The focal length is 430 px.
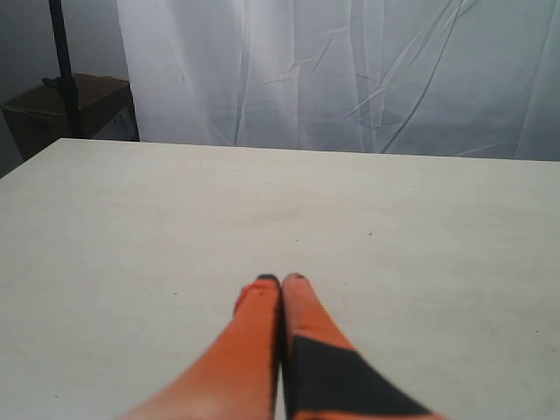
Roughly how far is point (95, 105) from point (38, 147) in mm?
148

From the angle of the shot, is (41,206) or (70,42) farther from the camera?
(70,42)

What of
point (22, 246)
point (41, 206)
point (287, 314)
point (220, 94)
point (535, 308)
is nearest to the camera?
point (287, 314)

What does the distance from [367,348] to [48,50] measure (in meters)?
0.92

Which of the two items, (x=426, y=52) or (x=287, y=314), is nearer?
(x=287, y=314)

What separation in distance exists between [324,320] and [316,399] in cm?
2.8

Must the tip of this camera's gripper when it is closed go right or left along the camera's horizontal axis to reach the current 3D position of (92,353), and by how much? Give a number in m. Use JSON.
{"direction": "left", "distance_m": 0.149}

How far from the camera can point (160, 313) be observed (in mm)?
380

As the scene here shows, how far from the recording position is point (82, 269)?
16.91 inches

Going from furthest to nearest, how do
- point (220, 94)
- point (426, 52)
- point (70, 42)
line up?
point (70, 42)
point (220, 94)
point (426, 52)

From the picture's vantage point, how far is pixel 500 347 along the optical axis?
0.36m

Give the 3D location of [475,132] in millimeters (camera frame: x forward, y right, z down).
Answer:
(801, 364, -107)

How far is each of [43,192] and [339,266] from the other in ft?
1.30

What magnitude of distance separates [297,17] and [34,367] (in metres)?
0.63

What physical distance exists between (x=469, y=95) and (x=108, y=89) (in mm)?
728

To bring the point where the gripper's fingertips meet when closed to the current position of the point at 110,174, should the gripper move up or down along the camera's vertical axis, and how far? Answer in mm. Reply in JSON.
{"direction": "up", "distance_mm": 55}

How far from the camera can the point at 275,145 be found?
33.39 inches

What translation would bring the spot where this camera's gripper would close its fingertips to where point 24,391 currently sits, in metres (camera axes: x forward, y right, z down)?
(0.193, -0.184, 0.113)

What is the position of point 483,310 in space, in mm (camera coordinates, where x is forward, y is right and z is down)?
(392, 185, 108)

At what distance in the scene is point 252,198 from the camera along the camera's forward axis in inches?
22.00

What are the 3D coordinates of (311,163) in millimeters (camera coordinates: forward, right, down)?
(655, 50, -42)

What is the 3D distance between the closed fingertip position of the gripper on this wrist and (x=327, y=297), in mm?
293

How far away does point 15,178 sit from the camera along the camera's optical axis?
0.60 meters

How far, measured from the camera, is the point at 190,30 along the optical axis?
75.3cm

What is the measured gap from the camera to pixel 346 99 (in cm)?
80.1

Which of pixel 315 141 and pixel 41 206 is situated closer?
pixel 41 206

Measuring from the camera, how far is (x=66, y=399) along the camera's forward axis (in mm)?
308
